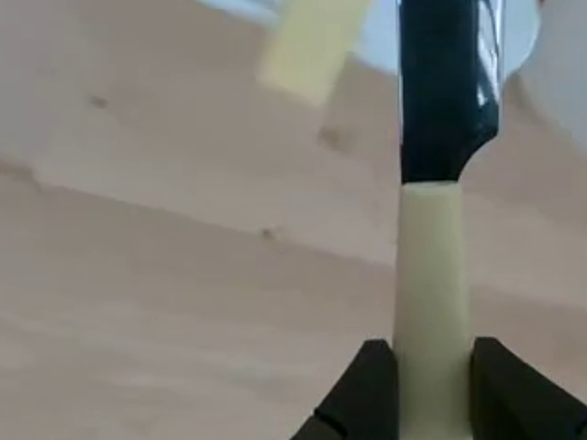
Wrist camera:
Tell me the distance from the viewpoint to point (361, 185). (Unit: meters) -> It's about 0.268 m away.
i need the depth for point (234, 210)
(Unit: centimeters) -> 26.4 cm, roughly.
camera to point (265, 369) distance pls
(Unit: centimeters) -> The depth is 30.8 cm.
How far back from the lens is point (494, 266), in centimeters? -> It's about 30.2 cm away.
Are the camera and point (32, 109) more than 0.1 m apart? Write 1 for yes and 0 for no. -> 1
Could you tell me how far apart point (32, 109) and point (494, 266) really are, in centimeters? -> Roughly 22.0 cm.
